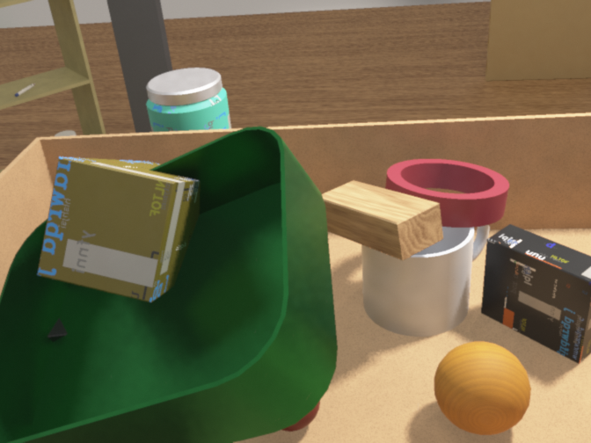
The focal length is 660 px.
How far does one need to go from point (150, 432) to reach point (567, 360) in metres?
0.321

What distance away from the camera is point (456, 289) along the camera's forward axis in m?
0.524

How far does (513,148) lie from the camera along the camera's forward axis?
61.7 cm

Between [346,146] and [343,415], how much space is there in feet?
0.861

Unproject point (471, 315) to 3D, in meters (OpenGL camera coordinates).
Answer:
(0.145, -0.078, -0.555)

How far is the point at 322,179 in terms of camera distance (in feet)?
2.136

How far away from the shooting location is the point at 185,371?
400 mm

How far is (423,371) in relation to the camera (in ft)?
1.655

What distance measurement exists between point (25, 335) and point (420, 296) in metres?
0.295

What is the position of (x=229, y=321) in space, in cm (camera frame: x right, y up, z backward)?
(-4.1, -6.2, -40.8)

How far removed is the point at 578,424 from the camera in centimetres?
45.3

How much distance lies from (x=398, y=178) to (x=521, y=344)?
0.161 metres

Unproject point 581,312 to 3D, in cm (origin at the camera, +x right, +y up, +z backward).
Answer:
(20.2, -6.4, -47.9)

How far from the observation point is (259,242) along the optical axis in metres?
0.439

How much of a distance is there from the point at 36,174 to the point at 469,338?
0.437m

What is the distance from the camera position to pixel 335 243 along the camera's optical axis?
0.663 metres

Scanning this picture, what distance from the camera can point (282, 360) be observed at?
318 mm
